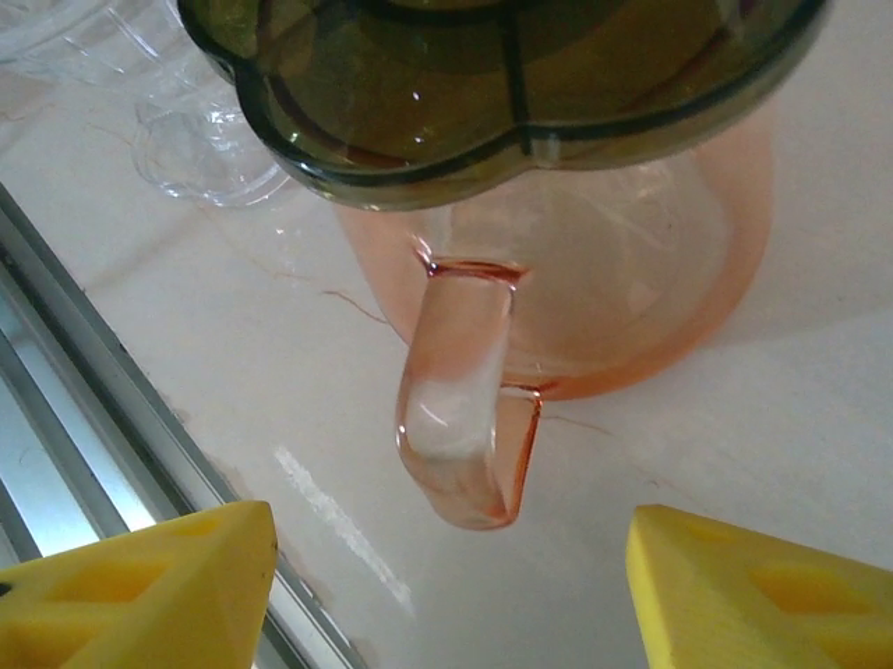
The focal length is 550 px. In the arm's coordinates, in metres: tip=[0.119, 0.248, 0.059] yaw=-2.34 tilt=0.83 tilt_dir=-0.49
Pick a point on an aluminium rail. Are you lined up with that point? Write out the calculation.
Aluminium rail: pixel (84, 377)
Where the gripper would land if lowered vertically: (451, 530)
Error right in the picture ~ -0.155 m
Error up in the picture ~ 0.049 m
Picture right, in the arm's axes = (cos(yaw), sin(yaw)) = (cos(-2.34), sin(-2.34)) = (-0.696, -0.718)
Picture up, in the arm's axes = (-sin(yaw), cos(yaw)) = (0.718, -0.696)
Move = error right * picture right + error up * picture up = -0.155 * (-0.696, -0.718) + 0.049 * (0.718, -0.696) = (0.143, 0.077) m
Goal = tip + move = (0.119, 0.248) + (0.143, 0.077) = (0.262, 0.325) m
Distance to move = sqrt(0.143**2 + 0.077**2) = 0.162 m
Lined up (within 0.02 m)? 0.162 >= 0.02, so no
